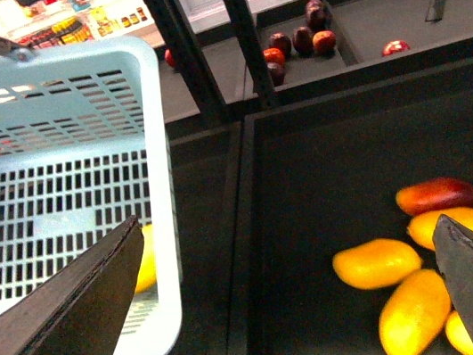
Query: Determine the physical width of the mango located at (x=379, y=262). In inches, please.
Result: about 2.5 inches
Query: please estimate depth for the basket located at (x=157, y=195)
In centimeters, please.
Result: about 30.7 centimeters
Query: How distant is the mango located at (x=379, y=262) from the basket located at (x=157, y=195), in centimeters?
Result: about 34.2 centimeters
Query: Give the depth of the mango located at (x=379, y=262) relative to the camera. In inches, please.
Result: about 19.4 inches
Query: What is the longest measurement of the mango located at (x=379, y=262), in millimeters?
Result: about 112 millimeters
